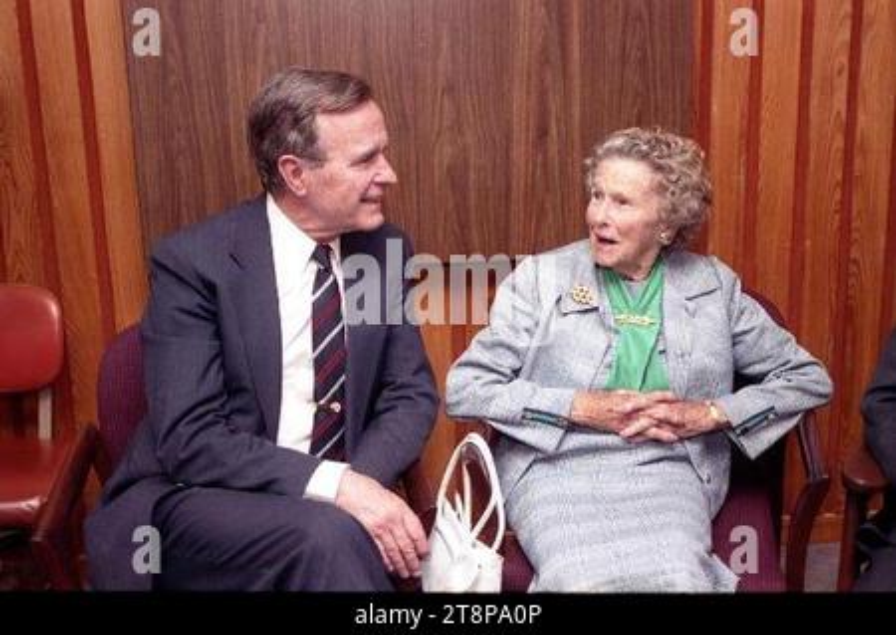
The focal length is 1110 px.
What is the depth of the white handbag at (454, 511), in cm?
238.1
